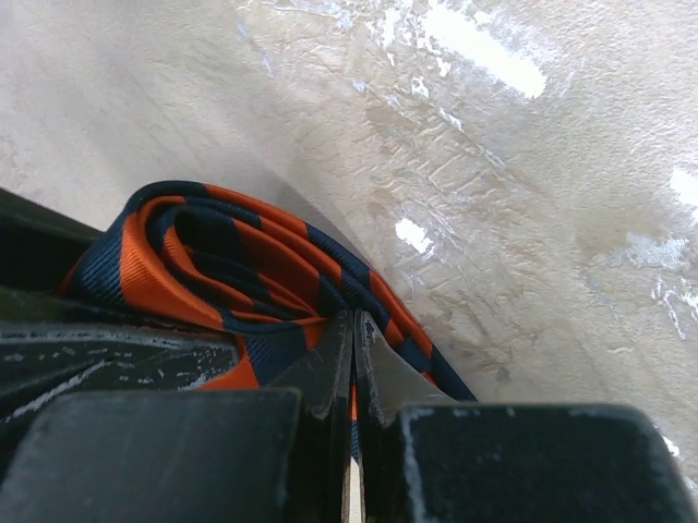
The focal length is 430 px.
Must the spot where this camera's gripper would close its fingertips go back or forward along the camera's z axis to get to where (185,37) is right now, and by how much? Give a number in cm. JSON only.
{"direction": "forward", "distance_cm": 1.9}

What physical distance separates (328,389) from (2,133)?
275mm

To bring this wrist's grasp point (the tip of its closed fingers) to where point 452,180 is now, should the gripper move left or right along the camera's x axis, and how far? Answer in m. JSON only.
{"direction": "right", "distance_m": 0.030}

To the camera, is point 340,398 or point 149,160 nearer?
point 340,398

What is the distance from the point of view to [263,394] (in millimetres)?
34

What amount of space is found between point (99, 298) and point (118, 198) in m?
0.127

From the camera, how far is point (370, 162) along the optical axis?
0.143 m

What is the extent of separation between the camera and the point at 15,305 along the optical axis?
0.088 m

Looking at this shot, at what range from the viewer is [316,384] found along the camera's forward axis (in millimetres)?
84

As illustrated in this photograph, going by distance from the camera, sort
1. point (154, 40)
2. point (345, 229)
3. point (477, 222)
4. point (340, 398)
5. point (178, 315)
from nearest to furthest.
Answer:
point (340, 398)
point (178, 315)
point (477, 222)
point (345, 229)
point (154, 40)

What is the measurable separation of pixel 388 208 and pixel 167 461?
12.0 cm

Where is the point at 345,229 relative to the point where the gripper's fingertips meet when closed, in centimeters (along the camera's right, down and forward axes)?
(-0.3, -3.2, 0.3)

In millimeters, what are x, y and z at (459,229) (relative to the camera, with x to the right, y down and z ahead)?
(32, -12, 134)

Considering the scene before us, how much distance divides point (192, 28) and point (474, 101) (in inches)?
4.58

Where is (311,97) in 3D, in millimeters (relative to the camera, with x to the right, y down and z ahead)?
(-16, -59, 148)

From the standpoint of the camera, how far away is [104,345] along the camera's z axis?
9.9 centimetres

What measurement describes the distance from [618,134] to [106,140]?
211 mm

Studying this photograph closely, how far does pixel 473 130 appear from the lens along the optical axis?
0.413ft

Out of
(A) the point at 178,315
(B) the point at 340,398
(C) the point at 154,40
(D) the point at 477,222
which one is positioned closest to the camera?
(B) the point at 340,398

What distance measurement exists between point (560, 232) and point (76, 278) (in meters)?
0.127

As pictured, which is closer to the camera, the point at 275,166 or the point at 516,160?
the point at 516,160

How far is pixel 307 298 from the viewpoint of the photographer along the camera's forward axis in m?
0.136

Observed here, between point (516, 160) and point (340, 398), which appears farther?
point (516, 160)

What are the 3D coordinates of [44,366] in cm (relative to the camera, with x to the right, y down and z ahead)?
(-6.9, 2.2, 9.4)

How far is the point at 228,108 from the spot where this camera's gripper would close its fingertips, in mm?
95

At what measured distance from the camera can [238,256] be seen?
0.122m

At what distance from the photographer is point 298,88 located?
0.150 meters
